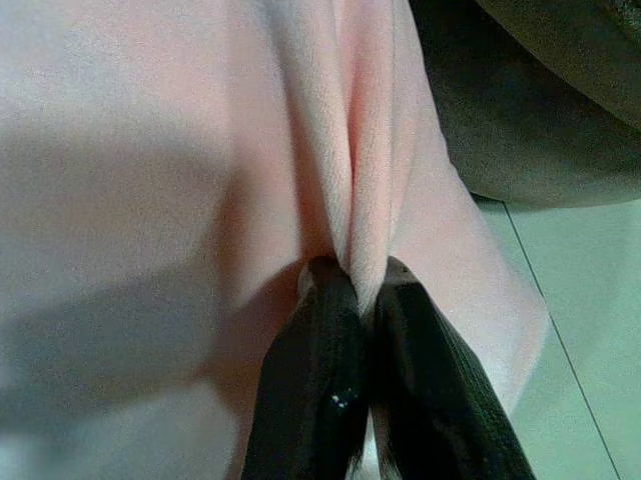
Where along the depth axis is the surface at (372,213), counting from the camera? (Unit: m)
0.079 metres.
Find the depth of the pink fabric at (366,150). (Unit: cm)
8.0 centimetres.
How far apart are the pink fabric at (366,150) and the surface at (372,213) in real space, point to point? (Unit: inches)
0.5 inches.
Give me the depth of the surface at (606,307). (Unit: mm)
494 millimetres.
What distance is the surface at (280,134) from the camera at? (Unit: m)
0.088 metres.
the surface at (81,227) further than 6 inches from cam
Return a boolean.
False
